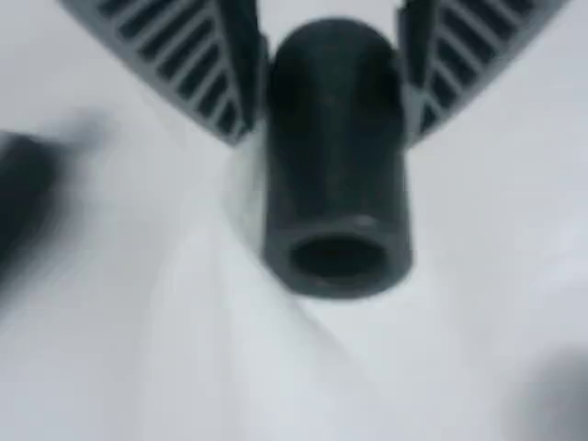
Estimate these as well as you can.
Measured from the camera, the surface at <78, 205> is 0.16 m away.
